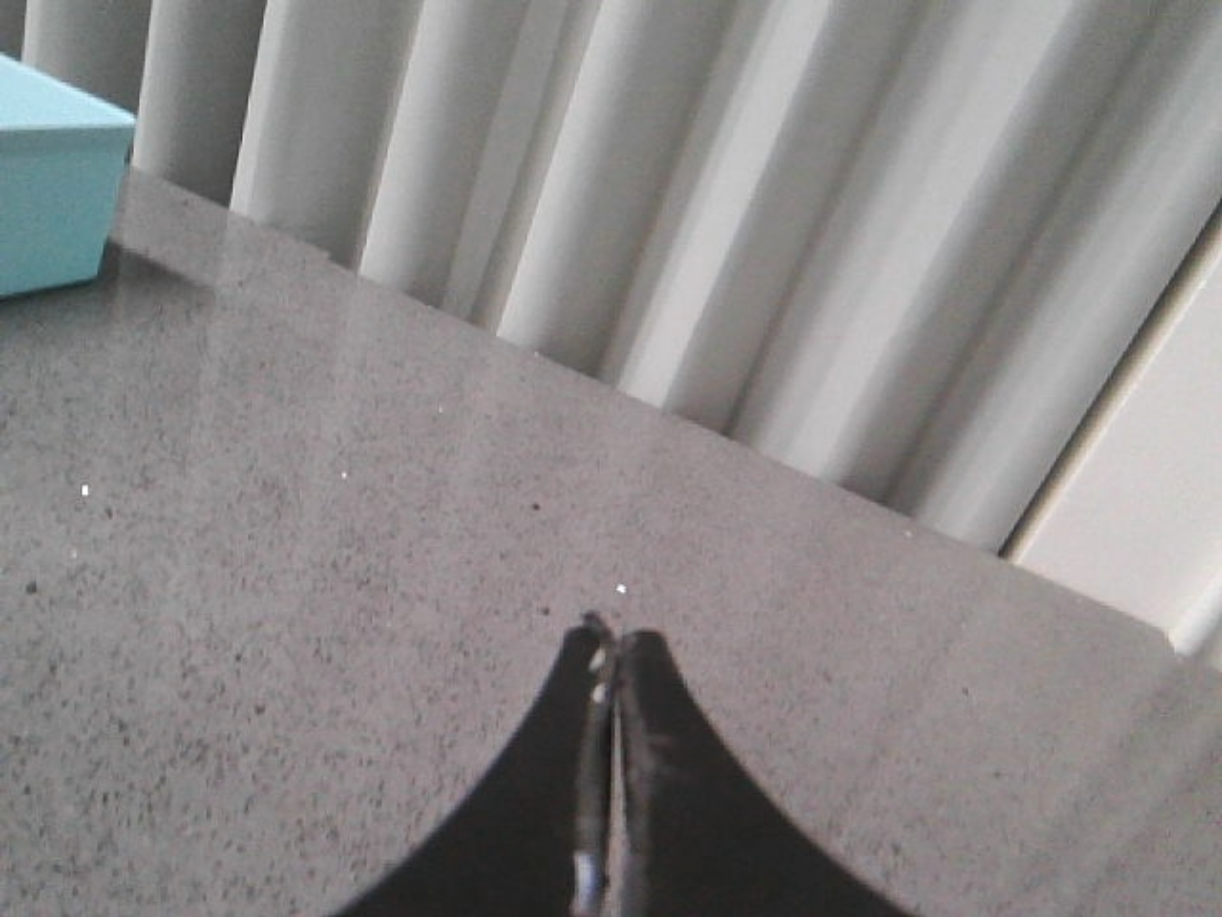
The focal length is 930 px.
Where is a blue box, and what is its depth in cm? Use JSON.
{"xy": [65, 142], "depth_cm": 49.8}
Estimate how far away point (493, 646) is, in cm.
40.6
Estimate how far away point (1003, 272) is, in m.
0.645
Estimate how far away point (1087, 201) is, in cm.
61.7
